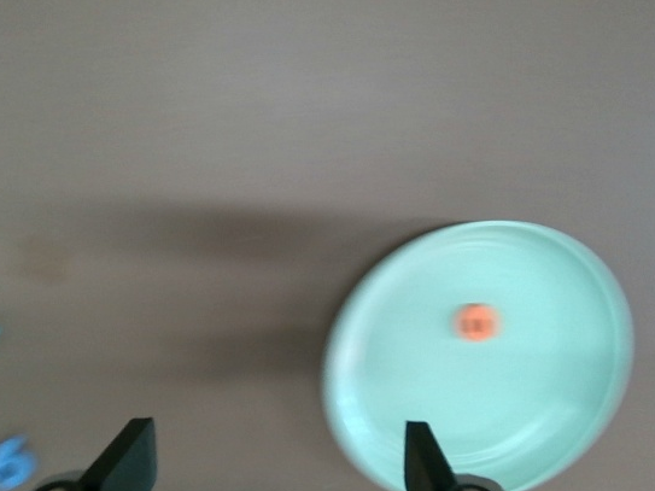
(1) Hit the small orange letter at [474, 323] sideways toward the nearest side edge of the frame. Which way is that, right or left?
Solution: Right.
(2) Suppose a half-photo thumbnail must exclude the part of the green plate at [530, 374]. Which half, left or right, should it show?
Solution: Left.
(3) If this photo were printed as a transparency, would the green plate at [530, 374] appear on the right or left when viewed face-down?
Solution: Left.
